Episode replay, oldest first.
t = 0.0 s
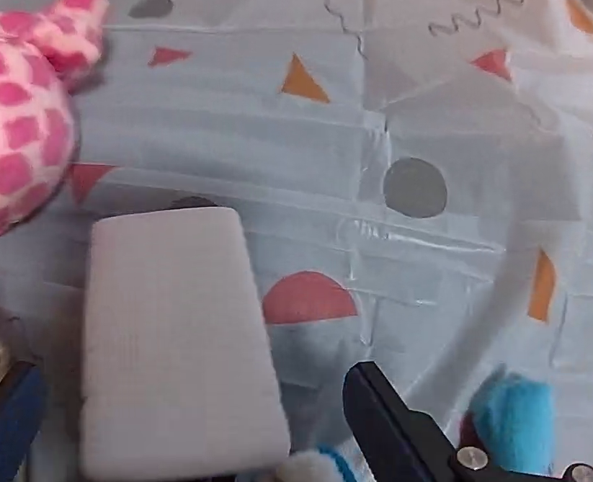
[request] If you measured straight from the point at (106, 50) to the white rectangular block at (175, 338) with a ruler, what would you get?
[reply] Estimated: 20 centimeters.
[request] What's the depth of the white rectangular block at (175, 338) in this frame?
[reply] 13 centimeters, roughly.
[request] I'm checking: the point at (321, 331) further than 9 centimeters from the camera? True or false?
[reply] True.
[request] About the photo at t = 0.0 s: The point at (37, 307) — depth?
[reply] Close to 17 centimeters.
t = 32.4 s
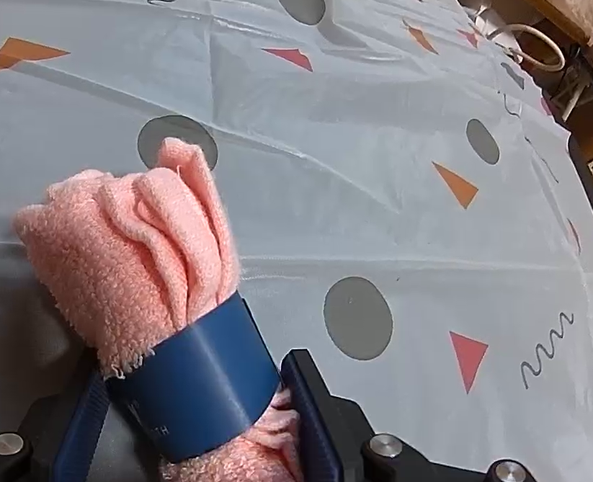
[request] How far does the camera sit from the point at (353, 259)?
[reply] 17 centimeters from the camera.
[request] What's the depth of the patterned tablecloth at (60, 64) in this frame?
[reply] Depth: 15 centimeters.
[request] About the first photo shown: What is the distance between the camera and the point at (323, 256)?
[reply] That's 18 centimeters.
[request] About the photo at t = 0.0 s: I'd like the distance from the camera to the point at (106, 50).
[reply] Approximately 23 centimeters.
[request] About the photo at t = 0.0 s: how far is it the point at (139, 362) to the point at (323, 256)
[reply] Straight line: 9 centimeters.
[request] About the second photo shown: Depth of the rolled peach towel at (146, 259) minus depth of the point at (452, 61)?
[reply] Looks like -20 centimeters.
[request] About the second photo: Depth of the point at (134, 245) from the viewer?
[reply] Looks like 10 centimeters.
